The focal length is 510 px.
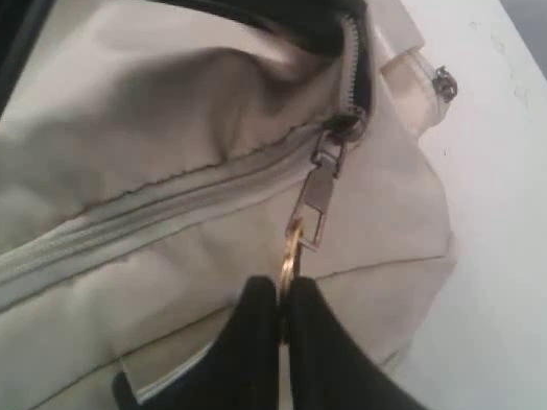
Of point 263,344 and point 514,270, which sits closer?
point 263,344

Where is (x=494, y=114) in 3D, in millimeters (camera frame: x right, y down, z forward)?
(186, -77, 433)

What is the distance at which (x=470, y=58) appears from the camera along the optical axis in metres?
0.435

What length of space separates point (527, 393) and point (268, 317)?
37.9 cm

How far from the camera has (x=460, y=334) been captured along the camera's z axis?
1.288 feet

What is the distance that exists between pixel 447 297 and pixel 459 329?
0.080 feet

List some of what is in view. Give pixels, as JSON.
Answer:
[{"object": "zipper teeth", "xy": [96, 233]}]

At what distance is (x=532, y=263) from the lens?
0.420m

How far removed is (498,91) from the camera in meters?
0.439

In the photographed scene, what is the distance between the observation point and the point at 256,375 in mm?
81

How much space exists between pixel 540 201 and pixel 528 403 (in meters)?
0.159

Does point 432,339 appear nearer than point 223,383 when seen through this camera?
No

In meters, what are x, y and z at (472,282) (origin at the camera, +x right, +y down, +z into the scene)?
(0.153, 0.059, 0.402)

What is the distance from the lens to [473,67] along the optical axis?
17.13 inches

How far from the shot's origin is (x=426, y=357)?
1.253 feet

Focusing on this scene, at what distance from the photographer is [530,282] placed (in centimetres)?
41.7

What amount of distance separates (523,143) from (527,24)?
13.2 centimetres
